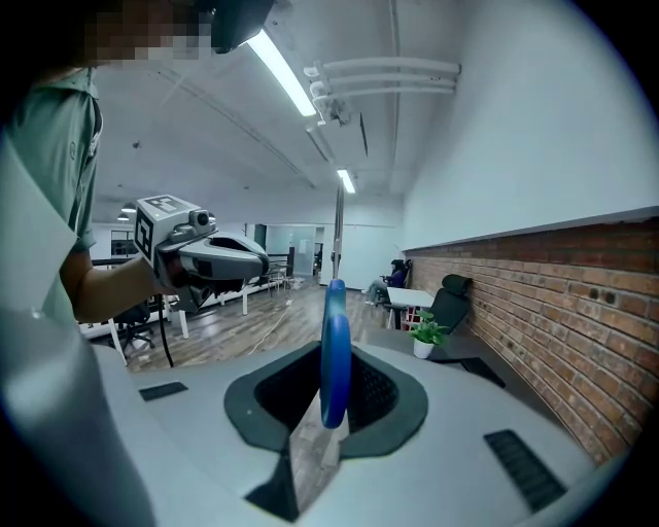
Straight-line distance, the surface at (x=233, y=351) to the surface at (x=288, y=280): 9.9 ft.
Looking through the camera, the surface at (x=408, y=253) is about 11.9 ft away.
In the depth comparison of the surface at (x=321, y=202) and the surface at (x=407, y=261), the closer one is the surface at (x=407, y=261).
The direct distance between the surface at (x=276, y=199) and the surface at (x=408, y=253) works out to 14.3 ft.
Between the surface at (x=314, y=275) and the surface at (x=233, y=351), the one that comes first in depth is the surface at (x=233, y=351).
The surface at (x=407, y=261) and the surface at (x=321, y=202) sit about 9.9 ft from each other.
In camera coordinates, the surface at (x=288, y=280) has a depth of 14.7 ft.
